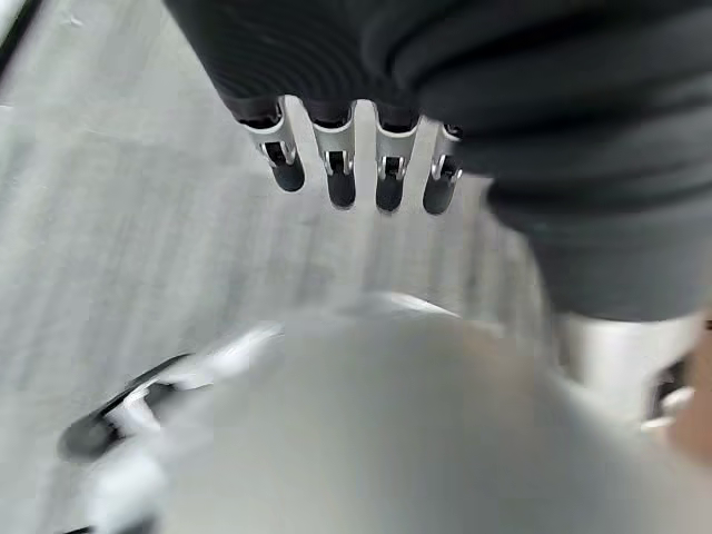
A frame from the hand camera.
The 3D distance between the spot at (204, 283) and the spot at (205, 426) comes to 430 mm.
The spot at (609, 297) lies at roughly 110 mm from the camera.
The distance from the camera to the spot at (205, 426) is 200 mm.
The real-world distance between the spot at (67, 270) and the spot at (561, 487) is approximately 687 mm.
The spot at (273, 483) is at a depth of 132 mm.
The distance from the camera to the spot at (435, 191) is 167 mm.
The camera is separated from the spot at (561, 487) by 99 mm.
